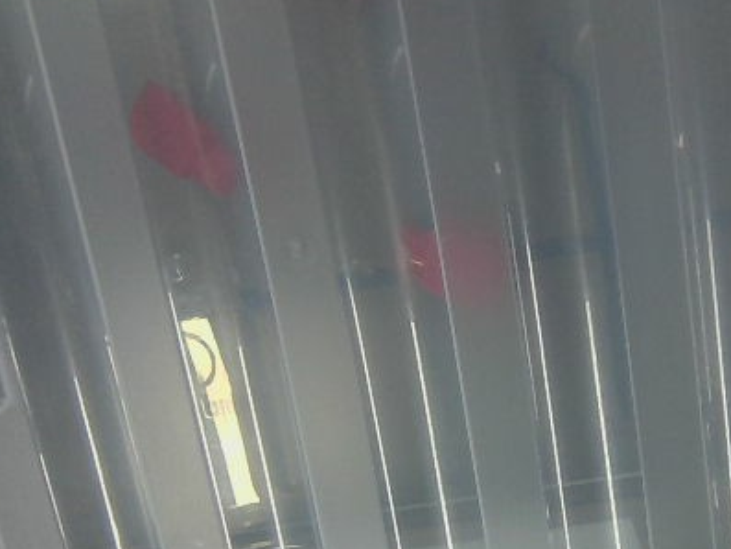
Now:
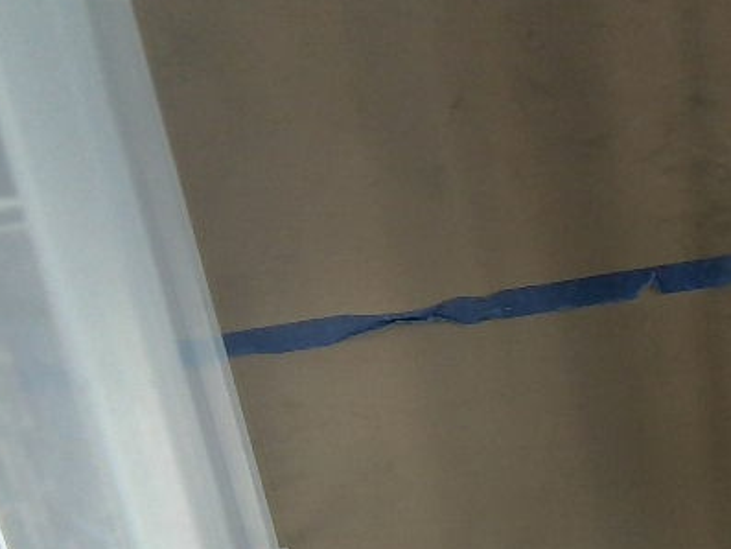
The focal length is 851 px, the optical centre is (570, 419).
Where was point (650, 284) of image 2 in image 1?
out of view
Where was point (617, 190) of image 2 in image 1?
out of view
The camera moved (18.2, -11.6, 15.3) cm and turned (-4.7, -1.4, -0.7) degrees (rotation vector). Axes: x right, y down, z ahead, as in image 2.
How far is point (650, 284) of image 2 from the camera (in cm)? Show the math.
Same point in image 1: out of view, so can't triangulate
Estimated depth ≈ 29.2 cm
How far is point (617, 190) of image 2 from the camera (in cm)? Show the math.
Same point in image 1: out of view, so can't triangulate
Estimated depth ≈ 28.3 cm
